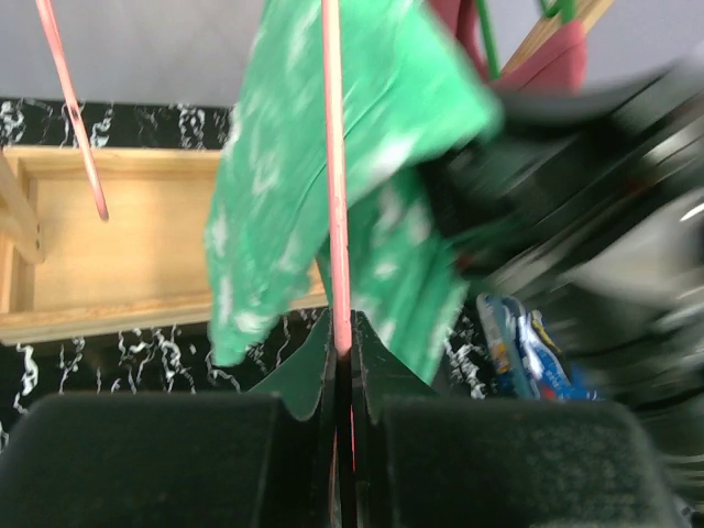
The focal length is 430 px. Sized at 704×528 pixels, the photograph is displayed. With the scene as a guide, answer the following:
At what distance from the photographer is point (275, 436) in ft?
0.110

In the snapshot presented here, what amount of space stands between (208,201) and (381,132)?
0.533 metres

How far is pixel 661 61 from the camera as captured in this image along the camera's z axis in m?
0.626

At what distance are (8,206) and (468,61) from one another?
0.474 meters

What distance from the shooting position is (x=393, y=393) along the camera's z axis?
0.080 meters

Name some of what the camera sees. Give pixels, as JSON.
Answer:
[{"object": "pink hanger", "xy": [332, 165]}]

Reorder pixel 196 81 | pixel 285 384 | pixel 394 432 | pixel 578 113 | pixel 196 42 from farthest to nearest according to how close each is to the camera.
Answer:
pixel 196 81 → pixel 196 42 → pixel 578 113 → pixel 285 384 → pixel 394 432

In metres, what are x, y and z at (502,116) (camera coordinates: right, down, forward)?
(0.054, -0.055, 0.154)

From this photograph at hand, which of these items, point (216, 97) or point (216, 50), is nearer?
point (216, 50)

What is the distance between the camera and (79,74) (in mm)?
600

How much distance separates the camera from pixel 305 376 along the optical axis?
89mm

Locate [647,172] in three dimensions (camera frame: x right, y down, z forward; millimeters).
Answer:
(81, -26, 117)

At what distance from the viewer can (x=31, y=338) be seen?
46.2cm

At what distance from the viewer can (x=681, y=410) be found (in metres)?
0.139

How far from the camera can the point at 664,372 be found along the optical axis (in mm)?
136

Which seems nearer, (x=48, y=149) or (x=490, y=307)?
(x=48, y=149)

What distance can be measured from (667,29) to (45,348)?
92.3 centimetres

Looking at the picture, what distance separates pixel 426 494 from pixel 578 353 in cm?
14.2
